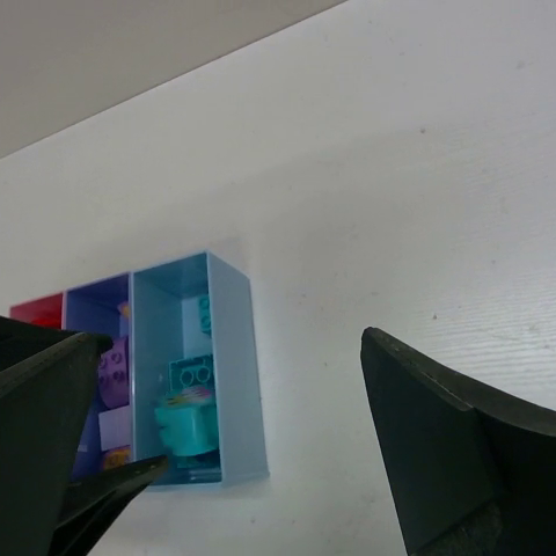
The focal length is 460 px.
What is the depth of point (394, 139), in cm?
37.9
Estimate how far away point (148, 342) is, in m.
0.369
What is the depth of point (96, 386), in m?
0.404
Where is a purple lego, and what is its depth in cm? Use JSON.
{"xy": [115, 361], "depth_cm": 38.9}
